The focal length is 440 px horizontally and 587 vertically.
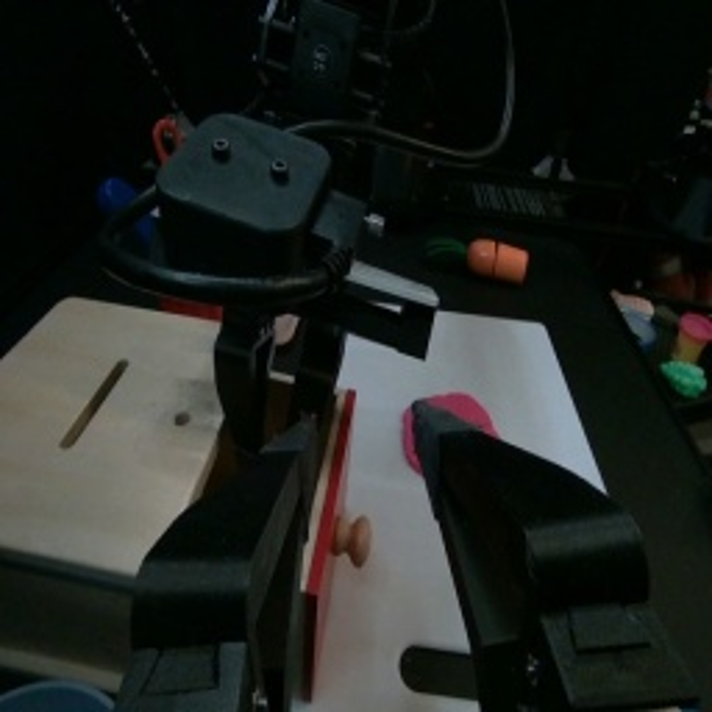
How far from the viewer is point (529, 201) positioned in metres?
0.81

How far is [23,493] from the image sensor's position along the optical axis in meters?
0.20

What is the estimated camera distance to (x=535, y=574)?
71 mm

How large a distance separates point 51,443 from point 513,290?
20.60 inches

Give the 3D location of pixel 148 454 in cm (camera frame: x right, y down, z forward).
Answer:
(-10.5, 3.7, 21.8)

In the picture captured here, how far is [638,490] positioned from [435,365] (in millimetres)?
199

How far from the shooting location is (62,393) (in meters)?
0.24

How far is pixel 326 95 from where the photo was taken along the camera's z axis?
0.21m

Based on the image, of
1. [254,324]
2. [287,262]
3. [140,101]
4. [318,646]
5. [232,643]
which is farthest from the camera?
[140,101]

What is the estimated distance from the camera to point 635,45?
75.3cm

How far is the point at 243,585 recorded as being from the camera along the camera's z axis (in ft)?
0.23

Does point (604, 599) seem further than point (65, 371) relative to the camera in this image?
No

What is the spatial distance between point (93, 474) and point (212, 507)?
0.511 ft

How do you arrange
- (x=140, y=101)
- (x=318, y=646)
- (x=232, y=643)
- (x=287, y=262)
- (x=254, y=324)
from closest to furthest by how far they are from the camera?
(x=232, y=643) < (x=287, y=262) < (x=254, y=324) < (x=318, y=646) < (x=140, y=101)

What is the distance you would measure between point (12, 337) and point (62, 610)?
339mm

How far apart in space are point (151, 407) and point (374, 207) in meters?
0.50

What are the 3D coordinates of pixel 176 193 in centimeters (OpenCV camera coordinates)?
(-6.4, -4.4, 15.4)

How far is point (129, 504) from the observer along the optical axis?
199mm

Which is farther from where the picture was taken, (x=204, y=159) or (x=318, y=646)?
(x=318, y=646)

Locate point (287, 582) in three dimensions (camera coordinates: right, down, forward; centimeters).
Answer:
(-1.7, 4.3, 11.0)

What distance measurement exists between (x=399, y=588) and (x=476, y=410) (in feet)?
0.54

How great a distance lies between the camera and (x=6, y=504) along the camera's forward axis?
0.639 feet

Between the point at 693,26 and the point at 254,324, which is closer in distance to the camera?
the point at 254,324
